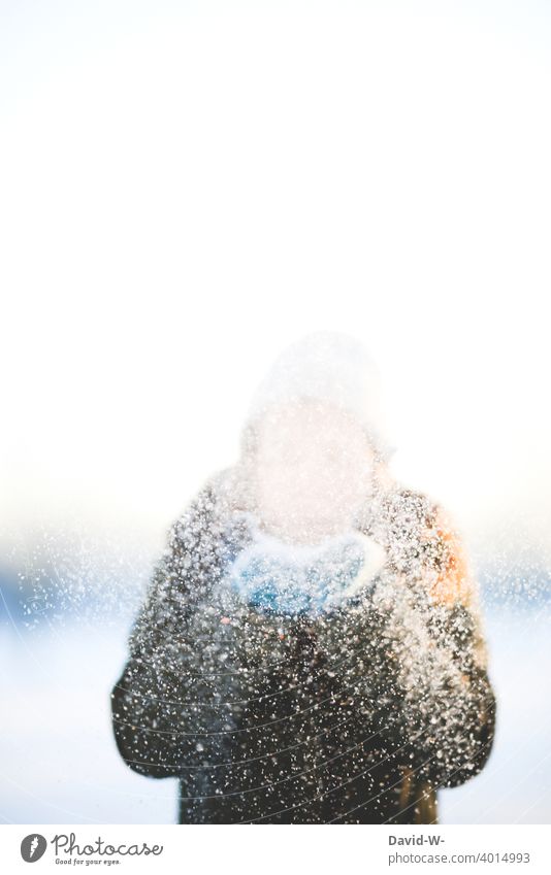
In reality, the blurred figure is 0.51m wide.
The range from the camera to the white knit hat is 1.55m.
